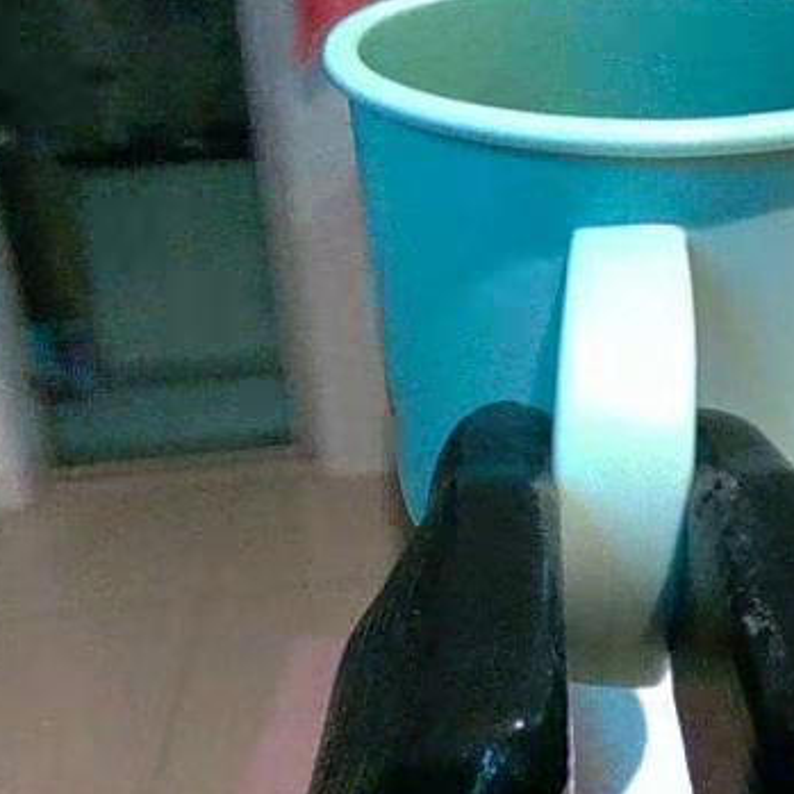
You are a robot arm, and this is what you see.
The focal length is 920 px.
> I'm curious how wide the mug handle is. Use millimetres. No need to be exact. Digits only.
12
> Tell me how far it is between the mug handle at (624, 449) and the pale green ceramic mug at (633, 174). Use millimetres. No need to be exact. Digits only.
32
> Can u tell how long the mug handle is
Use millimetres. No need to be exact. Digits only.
46
